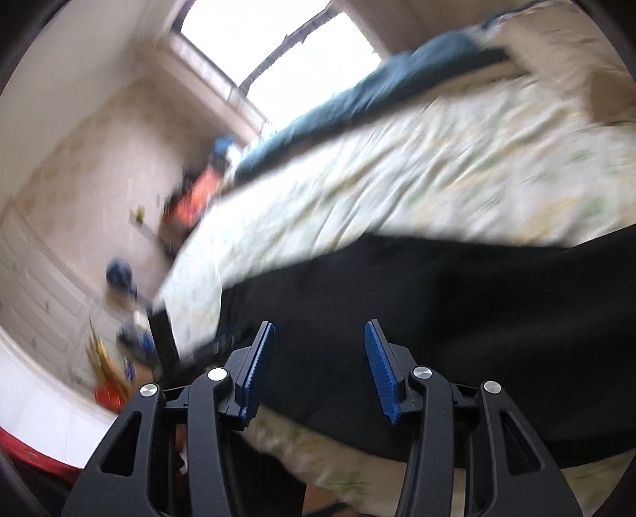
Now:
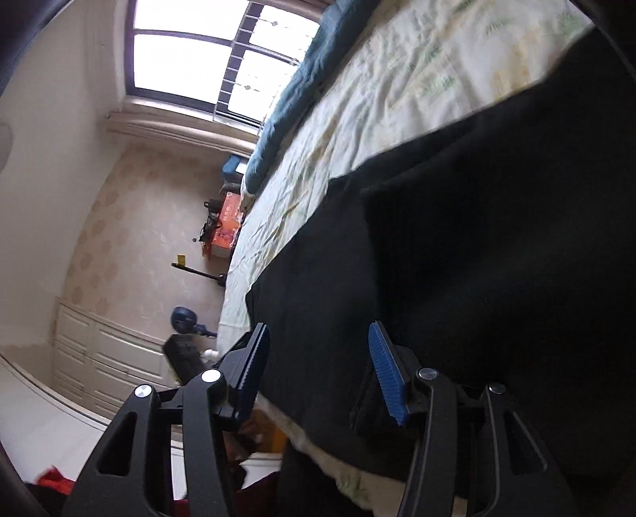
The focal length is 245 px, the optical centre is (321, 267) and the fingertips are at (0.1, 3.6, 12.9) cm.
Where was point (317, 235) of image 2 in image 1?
[339, 268]
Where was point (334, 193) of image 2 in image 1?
[371, 245]
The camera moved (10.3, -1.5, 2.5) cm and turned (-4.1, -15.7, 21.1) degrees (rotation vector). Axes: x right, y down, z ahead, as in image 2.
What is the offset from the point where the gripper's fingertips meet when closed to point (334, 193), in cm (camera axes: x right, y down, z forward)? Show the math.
Same point in image 1: (371, 245)
Lens distortion: small
With the camera's turn undone = (371, 245) rotated by (4.1, 15.7, -21.1) degrees = (430, 193)
Shift in x = 430 - 334 = 96 px
Pixels from centre = 430 - 321 = 109 px
Depth = (focal length * move right - pixels from centre * move ahead) / shift = (245 * 10.3 - 109 * 2.5) / 96 = (2523.5 - 272.5) / 96 = 2251 / 96 = 23.4 cm
Right of the camera = (x - centre x) * depth / focal length = (334 - 321) * 23.4 / 245 = 1.2 cm
Down from the camera = (y - centre y) * depth / focal length = (193 - 267) * 23.4 / 245 = -7.1 cm
From the fingertips = (right, down, depth) - fingertips = (1.2, -7.1, 23.4) - (0.1, 3.6, 12.9) = (1.1, -10.7, 10.5) cm
Between the fingers? no
